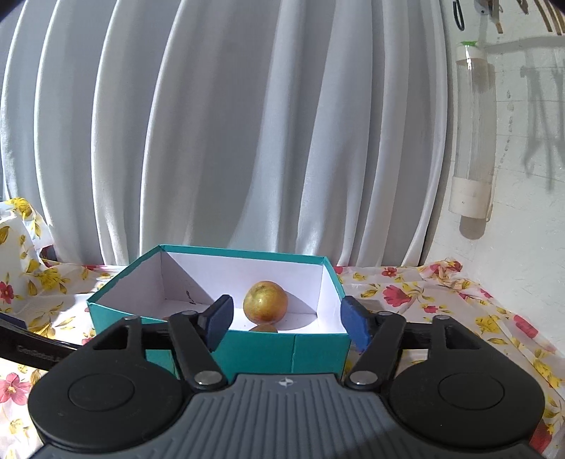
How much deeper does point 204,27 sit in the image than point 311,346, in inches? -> 6 inches more distance.
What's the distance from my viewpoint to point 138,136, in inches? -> Maybe 18 inches.
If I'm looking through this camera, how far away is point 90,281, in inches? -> Close to 18 inches.
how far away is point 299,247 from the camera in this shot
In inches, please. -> The camera is 24 inches from point 299,247.
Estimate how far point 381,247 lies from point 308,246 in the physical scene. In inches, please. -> 8 inches
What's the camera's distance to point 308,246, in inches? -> Its depth is about 24 inches.
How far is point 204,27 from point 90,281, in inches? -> It comes to 23 inches.
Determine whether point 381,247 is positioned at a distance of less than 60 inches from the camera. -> yep
